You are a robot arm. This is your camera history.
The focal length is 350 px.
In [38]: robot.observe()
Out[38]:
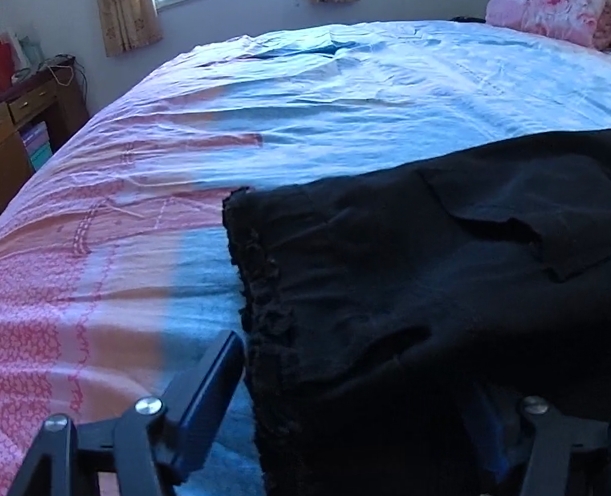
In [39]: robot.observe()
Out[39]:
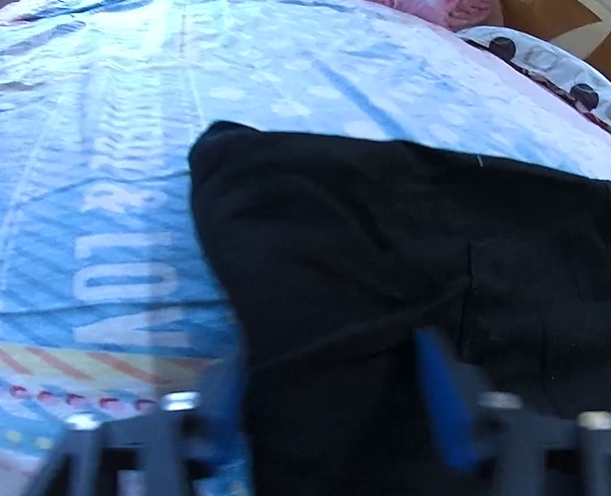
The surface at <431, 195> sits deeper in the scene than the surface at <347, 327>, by 1.4 in.
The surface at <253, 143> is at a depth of 5.6 in.
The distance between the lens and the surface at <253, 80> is 11.4 in.
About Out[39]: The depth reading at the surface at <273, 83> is 11.5 in.
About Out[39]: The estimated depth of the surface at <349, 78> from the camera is 12.9 in.
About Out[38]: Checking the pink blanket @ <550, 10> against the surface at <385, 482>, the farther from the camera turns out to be the pink blanket @ <550, 10>.
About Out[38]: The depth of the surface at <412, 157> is 10.2 in.
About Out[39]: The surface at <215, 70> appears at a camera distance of 11.6 in.
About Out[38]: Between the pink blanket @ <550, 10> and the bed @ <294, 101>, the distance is 50.4 in.
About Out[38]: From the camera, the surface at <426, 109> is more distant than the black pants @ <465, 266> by 8.8 in.
